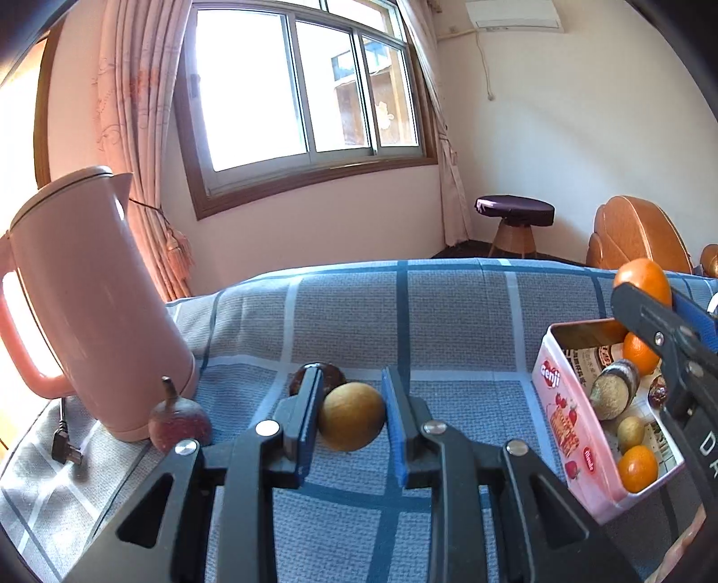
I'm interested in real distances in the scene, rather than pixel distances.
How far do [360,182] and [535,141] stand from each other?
1602 millimetres

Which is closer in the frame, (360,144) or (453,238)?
(360,144)

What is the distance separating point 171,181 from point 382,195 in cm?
118.0

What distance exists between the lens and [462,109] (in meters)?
1.773

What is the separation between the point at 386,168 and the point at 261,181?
0.845 m

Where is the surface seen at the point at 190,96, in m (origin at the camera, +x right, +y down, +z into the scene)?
(-0.576, -0.757, 0.636)

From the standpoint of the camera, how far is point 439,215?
2.116 m

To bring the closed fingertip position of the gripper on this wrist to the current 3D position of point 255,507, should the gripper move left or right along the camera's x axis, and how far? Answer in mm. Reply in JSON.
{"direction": "left", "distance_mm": 21}

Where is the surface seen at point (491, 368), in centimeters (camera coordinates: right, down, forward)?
(11.6, 5.1, 20.3)

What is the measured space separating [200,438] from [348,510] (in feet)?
0.365

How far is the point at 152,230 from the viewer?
0.638 meters

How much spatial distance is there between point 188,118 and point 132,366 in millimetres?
942

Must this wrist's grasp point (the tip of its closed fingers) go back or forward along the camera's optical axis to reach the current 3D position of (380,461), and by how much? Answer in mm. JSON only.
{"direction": "forward", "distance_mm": 26}

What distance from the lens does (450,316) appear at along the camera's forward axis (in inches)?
8.92

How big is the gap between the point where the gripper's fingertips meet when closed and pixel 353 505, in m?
0.082

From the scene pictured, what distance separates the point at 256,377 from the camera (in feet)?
0.753

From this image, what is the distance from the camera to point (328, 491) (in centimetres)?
14.0

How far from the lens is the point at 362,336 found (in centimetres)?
23.7

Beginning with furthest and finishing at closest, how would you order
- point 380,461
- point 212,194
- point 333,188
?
point 333,188 → point 212,194 → point 380,461

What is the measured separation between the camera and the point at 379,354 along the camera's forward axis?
0.229 metres

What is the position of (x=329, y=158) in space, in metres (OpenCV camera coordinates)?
(-0.113, -0.766, 1.269)

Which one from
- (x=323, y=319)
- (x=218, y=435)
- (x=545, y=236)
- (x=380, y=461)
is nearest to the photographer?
(x=380, y=461)

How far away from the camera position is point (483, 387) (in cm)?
19.1

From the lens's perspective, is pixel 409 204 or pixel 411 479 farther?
pixel 409 204

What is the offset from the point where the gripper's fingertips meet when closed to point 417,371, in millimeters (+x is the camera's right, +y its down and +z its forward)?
(54, 18, 84)

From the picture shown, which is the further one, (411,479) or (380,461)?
(380,461)

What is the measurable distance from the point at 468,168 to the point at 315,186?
1.621 m
